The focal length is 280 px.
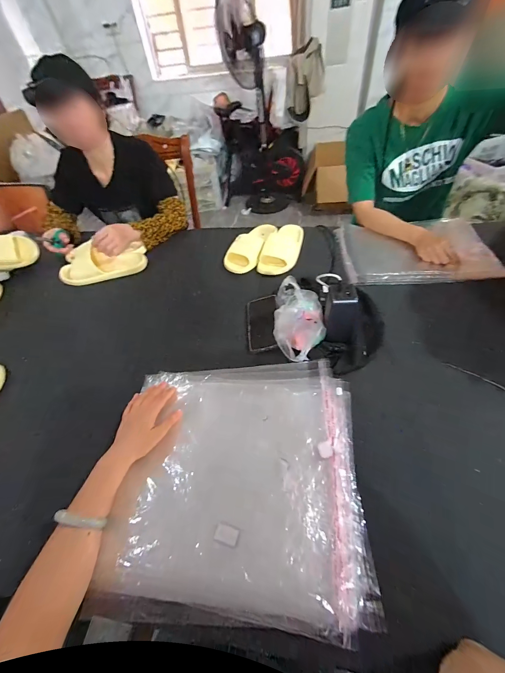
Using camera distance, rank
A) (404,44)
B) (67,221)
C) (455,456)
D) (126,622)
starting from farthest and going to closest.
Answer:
(67,221), (404,44), (455,456), (126,622)

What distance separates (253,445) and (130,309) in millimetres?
555

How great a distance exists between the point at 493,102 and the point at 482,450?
0.872 m

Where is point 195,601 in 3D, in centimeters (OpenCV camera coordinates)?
(-7.5, 35.0, 36.4)

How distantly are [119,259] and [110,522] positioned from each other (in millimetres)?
687

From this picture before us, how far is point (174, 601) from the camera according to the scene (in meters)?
0.365

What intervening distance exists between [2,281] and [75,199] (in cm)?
43.0

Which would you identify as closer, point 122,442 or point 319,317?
point 122,442

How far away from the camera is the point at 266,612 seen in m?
0.349

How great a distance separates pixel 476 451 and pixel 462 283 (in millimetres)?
436

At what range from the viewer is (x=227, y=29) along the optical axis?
1.963 m

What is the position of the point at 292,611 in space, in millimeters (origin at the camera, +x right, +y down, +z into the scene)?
(49, 338, 339)

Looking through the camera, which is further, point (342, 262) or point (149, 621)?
point (342, 262)

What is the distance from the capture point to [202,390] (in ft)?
1.765

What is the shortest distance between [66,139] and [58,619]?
1.234m

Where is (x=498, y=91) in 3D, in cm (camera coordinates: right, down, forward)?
(62.2, -61.8, 69.7)

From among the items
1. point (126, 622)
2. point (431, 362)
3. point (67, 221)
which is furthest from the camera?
point (67, 221)

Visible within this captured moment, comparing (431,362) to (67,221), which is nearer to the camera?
(431,362)

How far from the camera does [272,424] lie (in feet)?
1.573

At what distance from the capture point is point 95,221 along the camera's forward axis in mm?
1122

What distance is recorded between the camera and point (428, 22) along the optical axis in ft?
2.131

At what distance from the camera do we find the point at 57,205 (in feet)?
3.527

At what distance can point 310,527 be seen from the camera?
377 mm
